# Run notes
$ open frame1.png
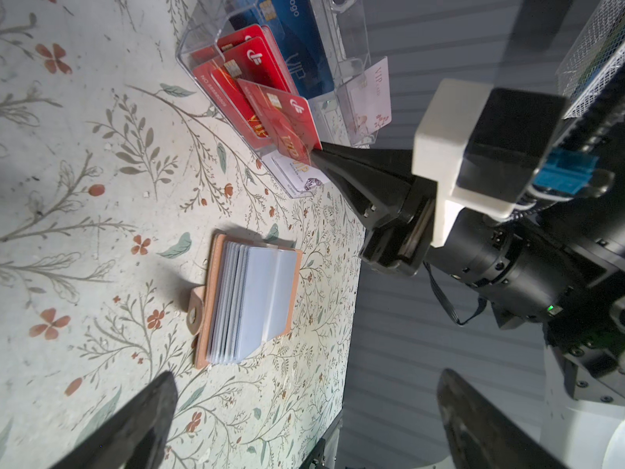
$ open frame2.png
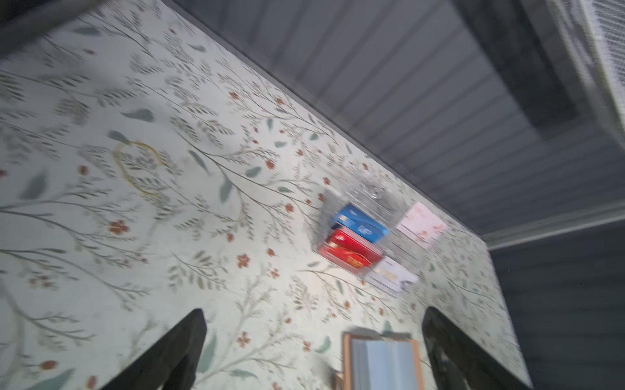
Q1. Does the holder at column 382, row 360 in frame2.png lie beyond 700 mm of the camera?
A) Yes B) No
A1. B

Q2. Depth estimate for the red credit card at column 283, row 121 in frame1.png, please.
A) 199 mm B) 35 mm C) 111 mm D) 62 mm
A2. A

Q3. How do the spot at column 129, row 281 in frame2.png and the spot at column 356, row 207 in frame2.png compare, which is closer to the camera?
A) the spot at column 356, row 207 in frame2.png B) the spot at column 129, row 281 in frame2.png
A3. B

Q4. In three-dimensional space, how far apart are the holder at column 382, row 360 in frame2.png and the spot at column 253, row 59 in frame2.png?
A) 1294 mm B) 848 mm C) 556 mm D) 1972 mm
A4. C

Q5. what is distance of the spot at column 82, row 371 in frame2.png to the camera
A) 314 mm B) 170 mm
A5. B

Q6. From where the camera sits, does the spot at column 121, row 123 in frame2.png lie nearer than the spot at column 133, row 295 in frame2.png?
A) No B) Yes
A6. A

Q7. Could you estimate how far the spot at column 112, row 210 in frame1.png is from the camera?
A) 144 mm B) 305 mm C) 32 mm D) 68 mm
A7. A

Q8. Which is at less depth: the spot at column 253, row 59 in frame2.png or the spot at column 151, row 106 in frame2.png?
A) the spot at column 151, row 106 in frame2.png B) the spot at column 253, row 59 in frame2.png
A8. A

